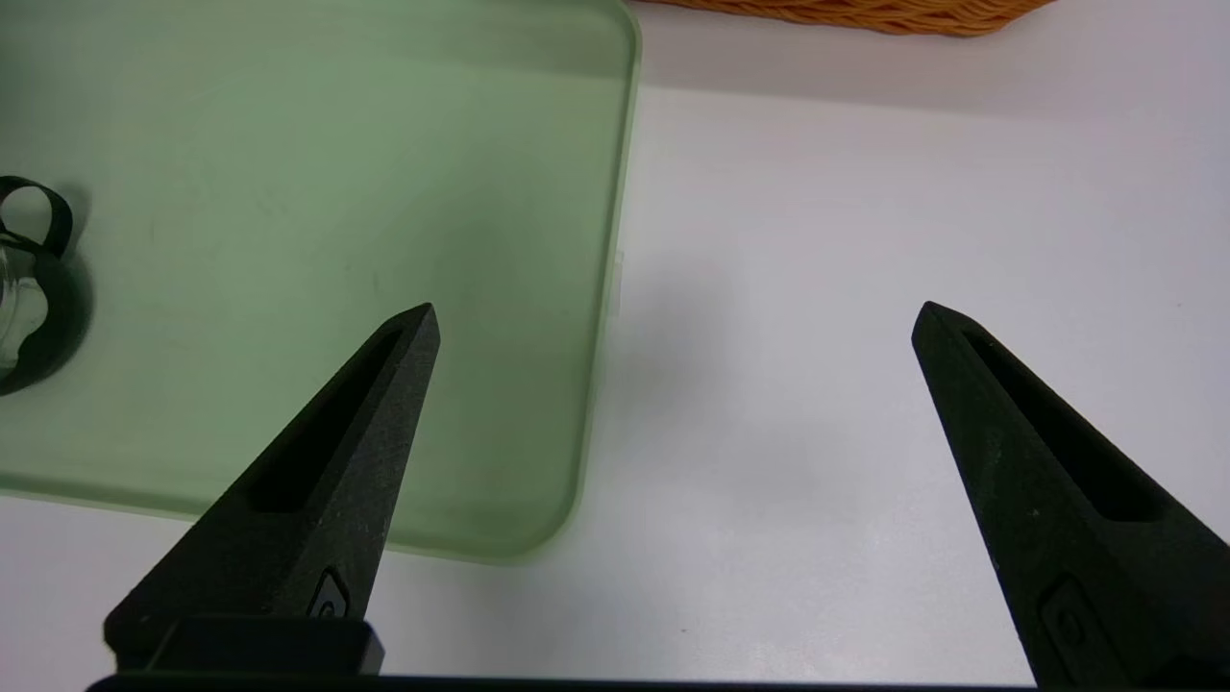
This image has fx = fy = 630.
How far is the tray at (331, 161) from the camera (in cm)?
29.7
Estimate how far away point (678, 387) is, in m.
0.27
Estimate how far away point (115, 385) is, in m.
0.28
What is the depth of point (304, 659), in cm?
5.7
